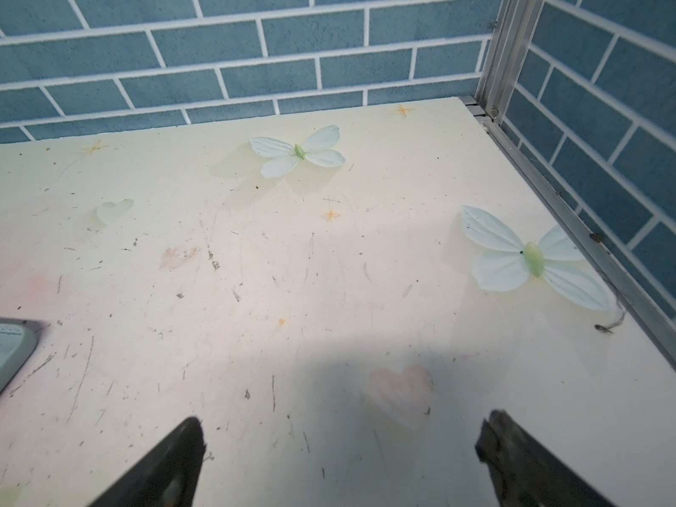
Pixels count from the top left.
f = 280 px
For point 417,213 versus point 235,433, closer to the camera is point 235,433.
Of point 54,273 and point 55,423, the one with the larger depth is point 54,273.
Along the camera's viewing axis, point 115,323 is 0.198 meters out.
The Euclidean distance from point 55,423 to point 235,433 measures 0.106 meters.
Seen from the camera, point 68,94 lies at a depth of 0.376 meters.
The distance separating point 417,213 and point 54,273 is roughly 0.304 meters.
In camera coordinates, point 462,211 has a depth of 0.251 meters.
